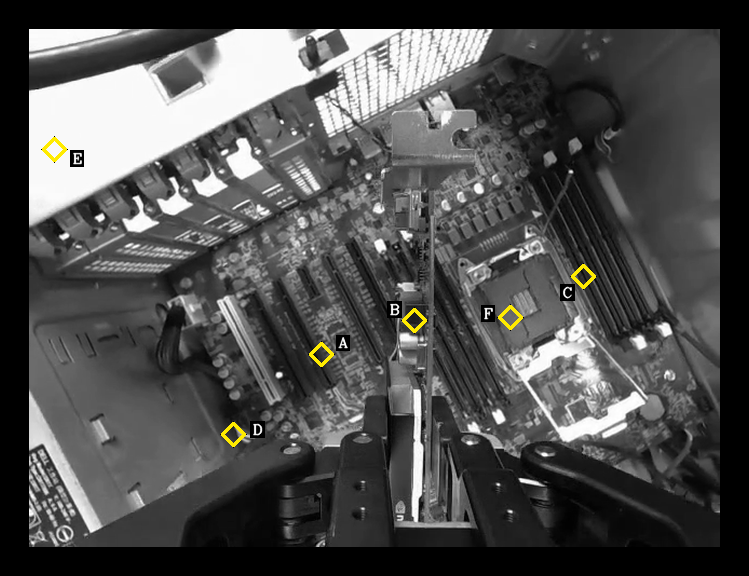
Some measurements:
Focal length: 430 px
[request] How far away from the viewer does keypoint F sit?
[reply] Close to 0.316 metres.
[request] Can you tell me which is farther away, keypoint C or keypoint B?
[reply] Keypoint C, by depth.
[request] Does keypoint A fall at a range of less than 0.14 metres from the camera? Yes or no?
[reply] No.
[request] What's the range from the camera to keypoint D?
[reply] Approximately 0.318 metres.
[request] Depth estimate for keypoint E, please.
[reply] Maybe 0.165 metres.
